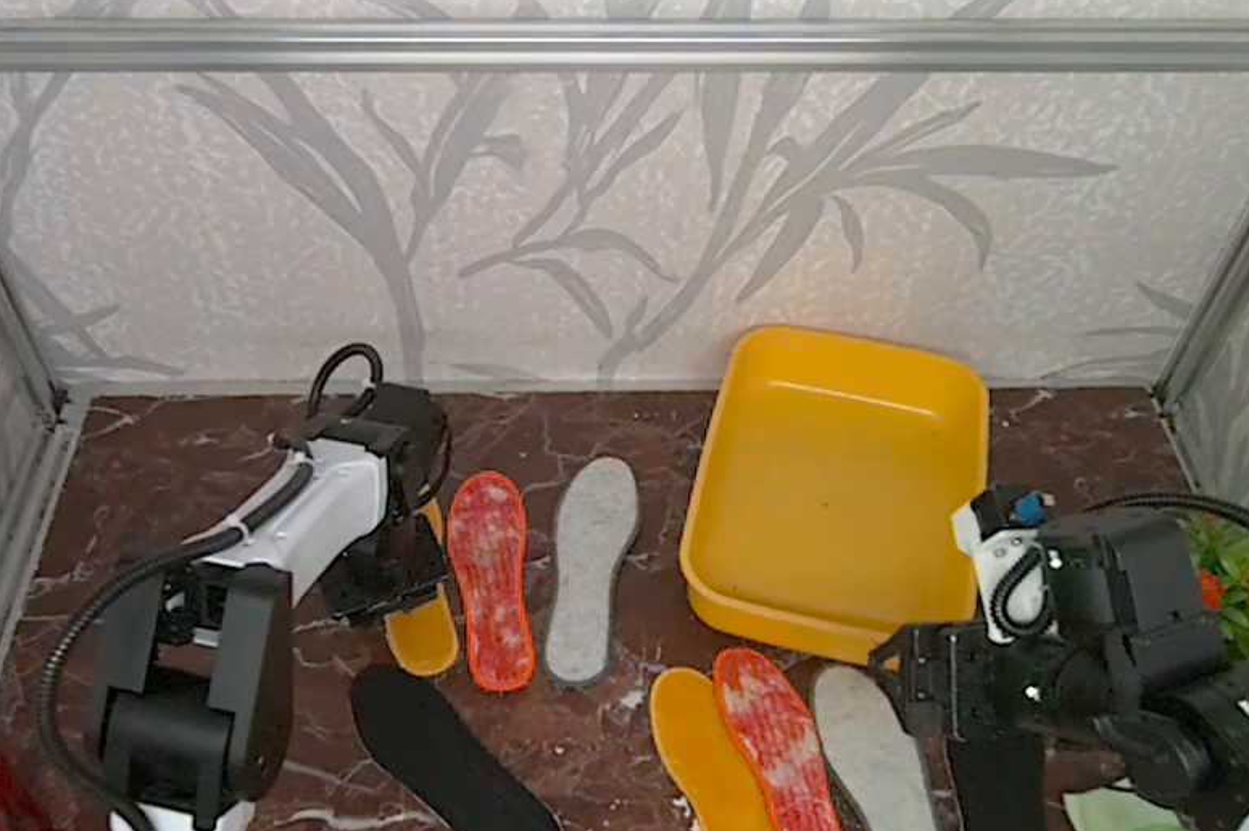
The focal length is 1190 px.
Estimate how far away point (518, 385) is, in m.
1.250
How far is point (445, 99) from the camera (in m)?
1.018
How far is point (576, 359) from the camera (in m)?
1.244
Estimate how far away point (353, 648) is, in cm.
103.4
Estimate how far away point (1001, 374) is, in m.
1.247
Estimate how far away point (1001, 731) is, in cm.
69.1
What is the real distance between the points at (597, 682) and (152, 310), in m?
0.585
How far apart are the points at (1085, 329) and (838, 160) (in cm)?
35.1
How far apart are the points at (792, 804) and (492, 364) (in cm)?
55.6
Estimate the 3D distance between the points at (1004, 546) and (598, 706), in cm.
41.1
